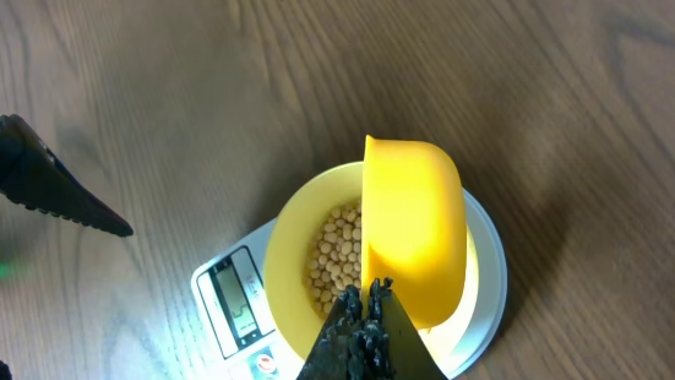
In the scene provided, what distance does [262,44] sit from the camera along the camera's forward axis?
377 mm

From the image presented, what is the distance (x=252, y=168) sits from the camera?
349 millimetres

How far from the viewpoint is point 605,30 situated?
0.284 m

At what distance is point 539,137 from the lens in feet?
0.924

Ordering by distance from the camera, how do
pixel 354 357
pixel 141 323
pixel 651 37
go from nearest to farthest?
pixel 354 357 → pixel 651 37 → pixel 141 323

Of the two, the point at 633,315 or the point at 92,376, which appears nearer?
the point at 633,315

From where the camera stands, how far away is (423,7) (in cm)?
33.4

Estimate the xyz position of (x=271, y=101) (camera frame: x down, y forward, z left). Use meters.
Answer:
(-0.080, 0.359, 0.059)

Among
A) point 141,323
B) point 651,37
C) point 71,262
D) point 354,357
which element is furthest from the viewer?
point 71,262

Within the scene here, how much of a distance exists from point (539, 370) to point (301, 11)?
349mm

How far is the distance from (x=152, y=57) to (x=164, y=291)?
0.239 metres

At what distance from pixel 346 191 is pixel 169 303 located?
200mm

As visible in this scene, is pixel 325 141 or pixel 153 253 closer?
pixel 325 141

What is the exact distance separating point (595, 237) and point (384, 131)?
16.8 cm

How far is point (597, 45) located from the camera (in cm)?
28.3

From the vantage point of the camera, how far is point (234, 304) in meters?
0.307

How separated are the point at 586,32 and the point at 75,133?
1.596 feet

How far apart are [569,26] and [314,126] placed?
0.215m

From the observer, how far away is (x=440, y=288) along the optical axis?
11.0cm

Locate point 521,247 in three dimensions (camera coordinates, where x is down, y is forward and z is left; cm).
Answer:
(3.9, 26.9, -12.7)

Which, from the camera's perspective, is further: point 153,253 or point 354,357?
point 153,253

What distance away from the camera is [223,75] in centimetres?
38.2

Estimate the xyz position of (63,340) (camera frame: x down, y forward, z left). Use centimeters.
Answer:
(13.6, 36.9, 24.8)
